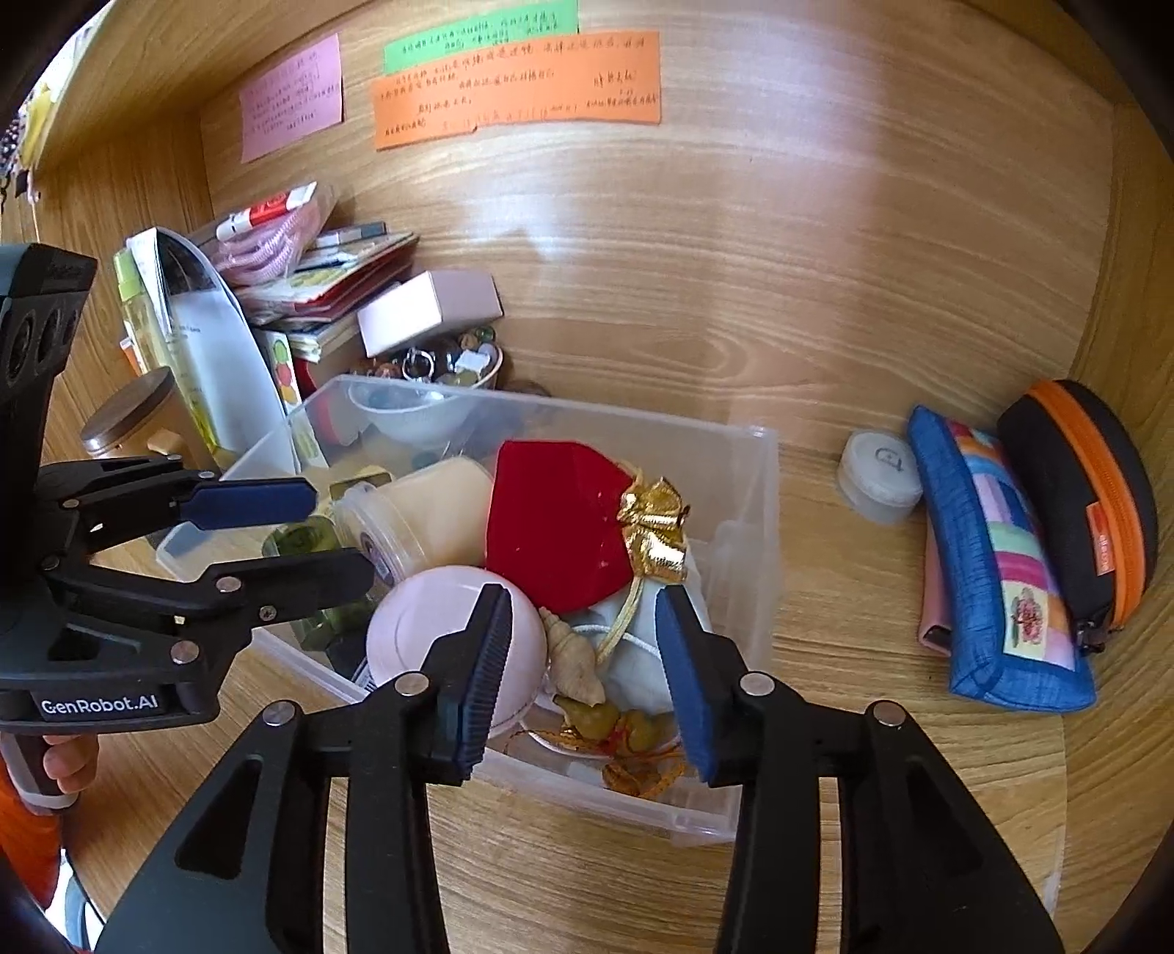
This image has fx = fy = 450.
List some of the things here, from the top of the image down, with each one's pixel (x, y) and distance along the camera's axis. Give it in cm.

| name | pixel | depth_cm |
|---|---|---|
| small pink box | [429, 304] | 24.3 |
| white bowl | [422, 415] | 25.3 |
| small round white container | [877, 475] | 24.3 |
| clear plastic bin | [728, 476] | 20.7 |
| red velvet pouch | [555, 532] | 17.3 |
| round pink container | [429, 605] | 14.6 |
| small pink box | [935, 625] | 17.2 |
| seashell | [571, 656] | 15.3 |

